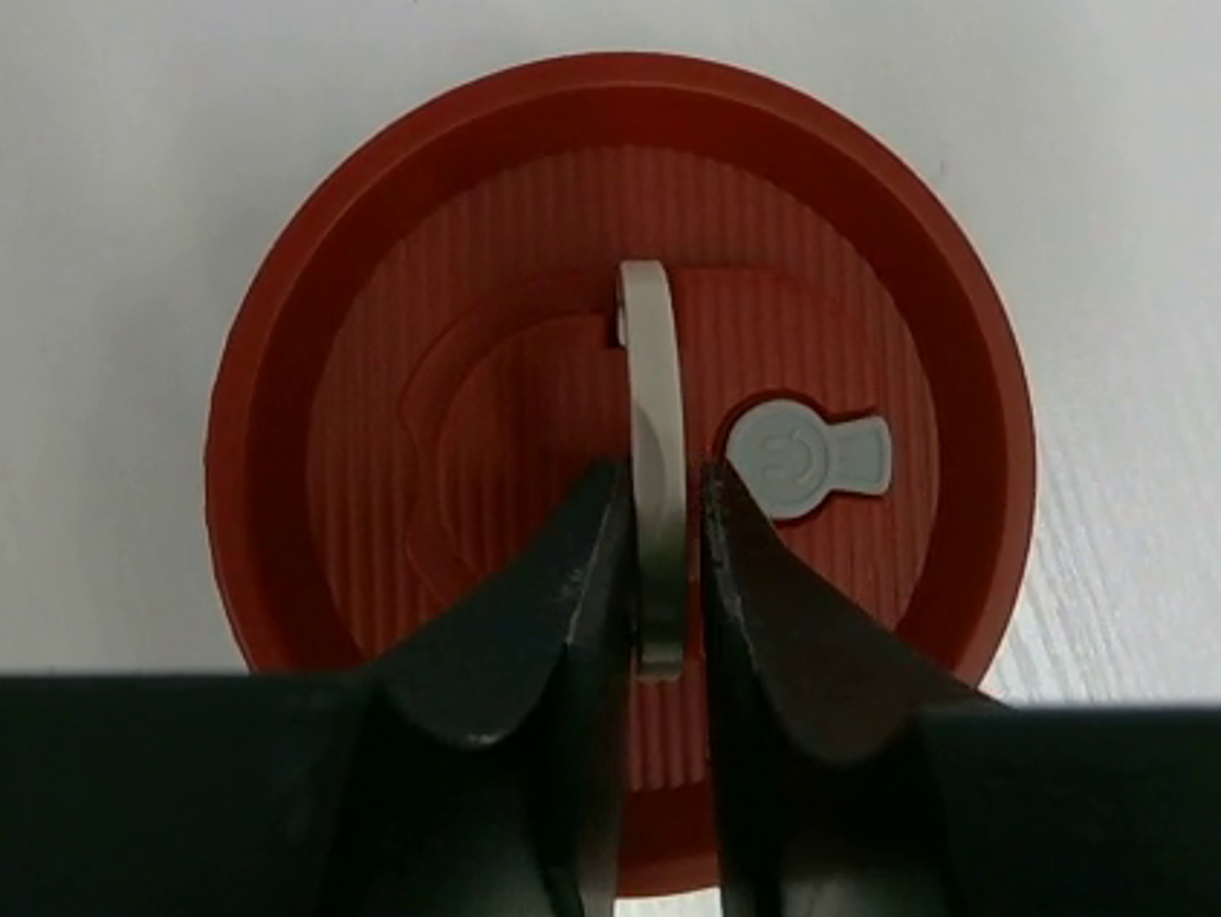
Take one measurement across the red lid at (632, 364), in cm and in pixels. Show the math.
Actual size ≈ 10.9 cm
Edge pixels: (223, 356), (1018, 372)
Apparent size = sqrt((1018 - 223)^2 + (372 - 356)^2) = 795 px
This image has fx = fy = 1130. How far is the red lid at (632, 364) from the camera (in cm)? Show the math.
Distance from the camera = focal length * actual size / apparent size = 1130 * 10.9 / 795 = 15.5 cm
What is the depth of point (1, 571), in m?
0.20
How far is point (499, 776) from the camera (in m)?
0.05
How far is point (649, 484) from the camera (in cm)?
12.8
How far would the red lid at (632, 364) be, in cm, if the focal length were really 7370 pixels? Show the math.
Distance from the camera = focal length * actual size / apparent size = 7370 * 10.9 / 795 = 101.0 cm
